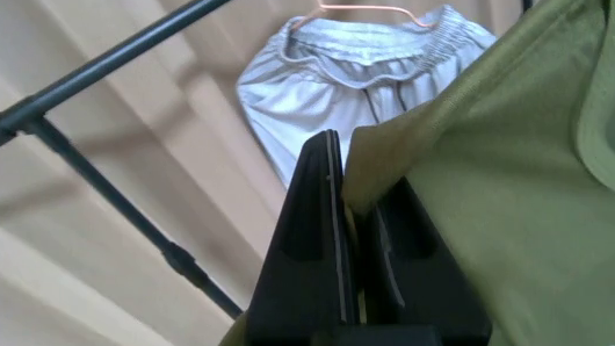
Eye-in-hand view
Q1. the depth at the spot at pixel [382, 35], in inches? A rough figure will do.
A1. Around 21 in

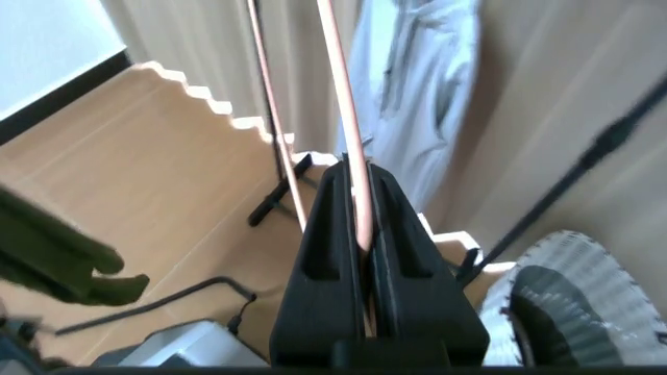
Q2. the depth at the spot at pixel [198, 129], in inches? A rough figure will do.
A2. Around 59 in

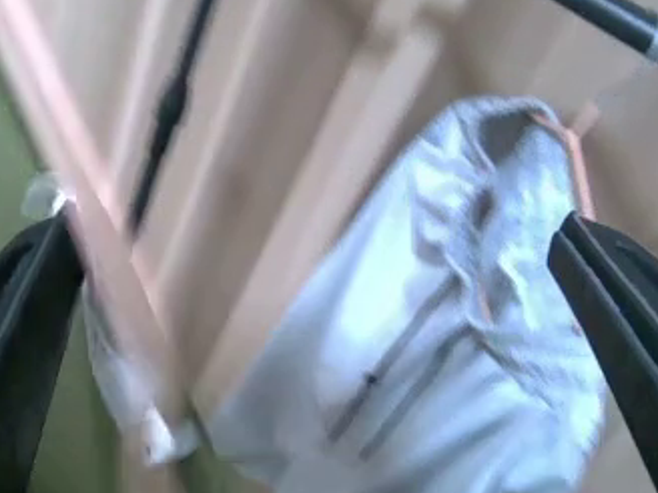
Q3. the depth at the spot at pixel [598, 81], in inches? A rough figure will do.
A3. Around 23 in

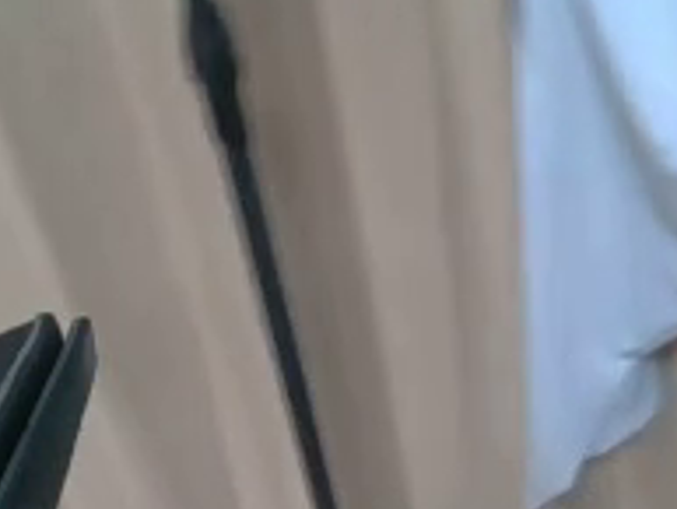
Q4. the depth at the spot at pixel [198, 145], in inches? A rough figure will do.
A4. Around 41 in

